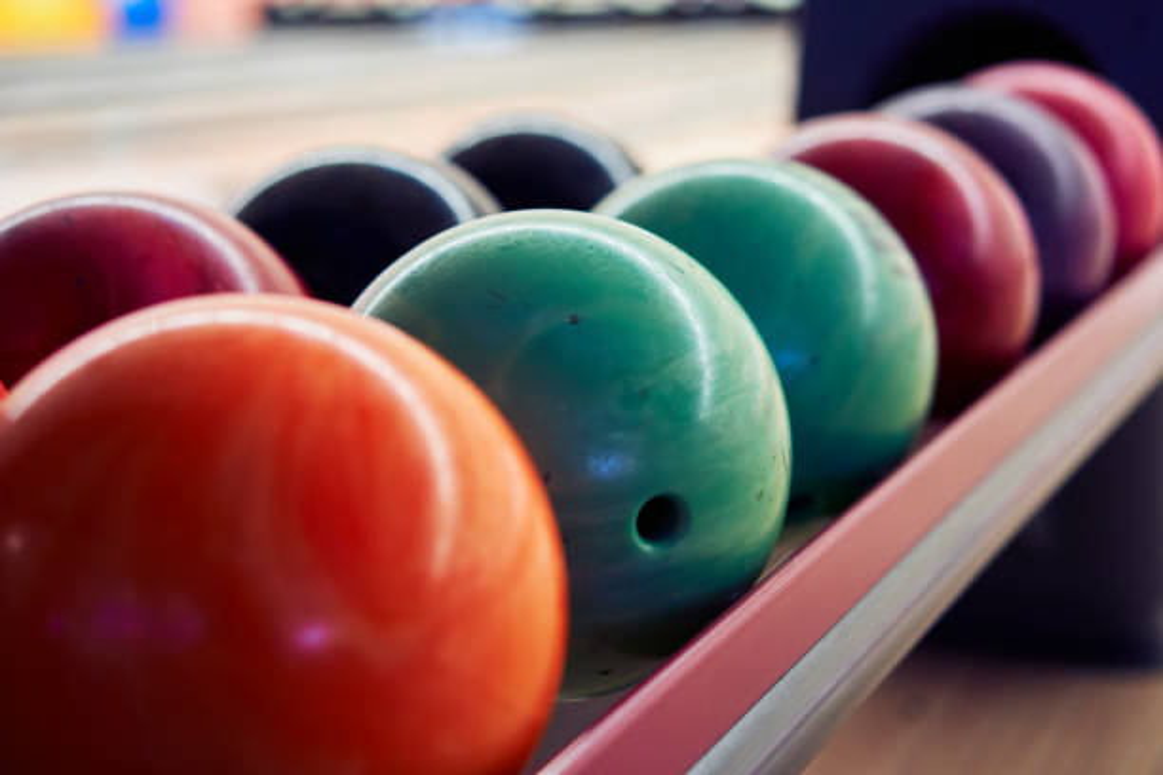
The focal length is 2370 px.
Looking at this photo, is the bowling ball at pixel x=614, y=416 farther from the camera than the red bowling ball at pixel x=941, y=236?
No.

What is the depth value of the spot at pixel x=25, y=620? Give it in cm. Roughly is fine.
105 centimeters.

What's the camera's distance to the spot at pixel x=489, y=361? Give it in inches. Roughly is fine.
49 inches.

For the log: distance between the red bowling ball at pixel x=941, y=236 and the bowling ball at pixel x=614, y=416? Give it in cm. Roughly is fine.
54 centimeters.

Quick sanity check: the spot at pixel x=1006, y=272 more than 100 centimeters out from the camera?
Yes.

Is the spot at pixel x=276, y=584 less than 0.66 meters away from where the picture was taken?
No.

